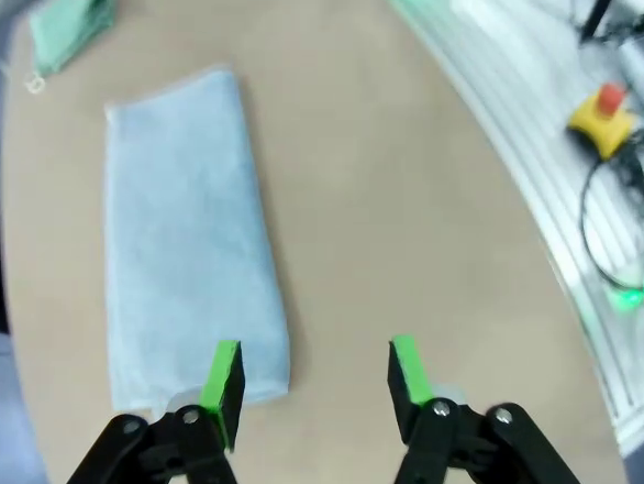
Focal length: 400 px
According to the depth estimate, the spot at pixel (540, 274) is 33.3 centimeters from the camera.
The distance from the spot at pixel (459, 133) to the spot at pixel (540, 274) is 16.0 centimeters.
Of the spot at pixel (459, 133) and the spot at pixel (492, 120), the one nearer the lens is the spot at pixel (459, 133).
